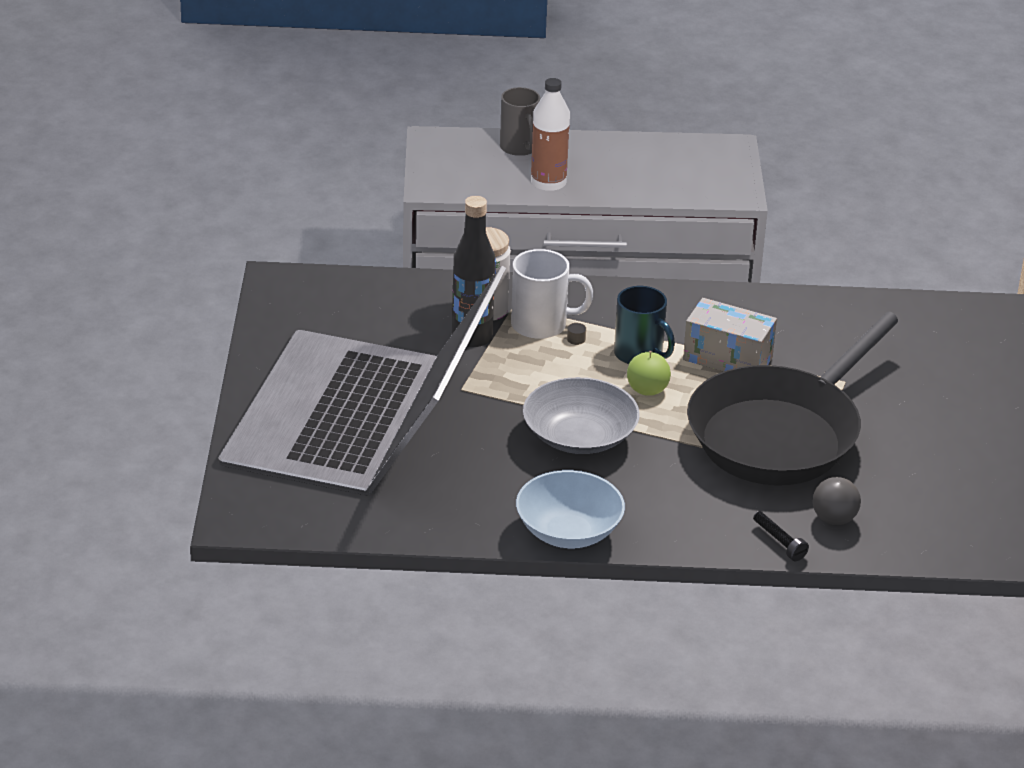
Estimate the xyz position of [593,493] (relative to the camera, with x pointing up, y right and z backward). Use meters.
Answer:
(-0.146, 0.109, -3.531)

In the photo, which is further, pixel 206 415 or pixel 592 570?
pixel 206 415

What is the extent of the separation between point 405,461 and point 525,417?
6.91 inches

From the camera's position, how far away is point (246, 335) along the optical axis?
12.594 ft

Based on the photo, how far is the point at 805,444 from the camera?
3.662m

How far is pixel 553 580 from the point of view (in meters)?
4.712

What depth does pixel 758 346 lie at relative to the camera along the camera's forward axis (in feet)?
12.297

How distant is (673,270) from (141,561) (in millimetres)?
1111

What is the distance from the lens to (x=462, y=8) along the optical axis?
6.251 meters

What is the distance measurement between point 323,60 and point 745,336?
103.94 inches

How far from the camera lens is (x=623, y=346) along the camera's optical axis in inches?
149.43

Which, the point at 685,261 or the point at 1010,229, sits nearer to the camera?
the point at 685,261

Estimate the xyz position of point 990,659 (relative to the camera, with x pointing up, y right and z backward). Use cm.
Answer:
(-47.7, 82.9, -458.0)

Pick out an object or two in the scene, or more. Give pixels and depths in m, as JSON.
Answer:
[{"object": "bottle", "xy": [473, 271], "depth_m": 3.754}, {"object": "ball", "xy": [836, 501], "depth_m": 3.491}]

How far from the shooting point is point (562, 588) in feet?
15.404

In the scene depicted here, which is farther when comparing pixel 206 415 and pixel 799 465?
pixel 206 415

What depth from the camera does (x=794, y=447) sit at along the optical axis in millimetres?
3655

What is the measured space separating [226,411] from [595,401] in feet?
1.693
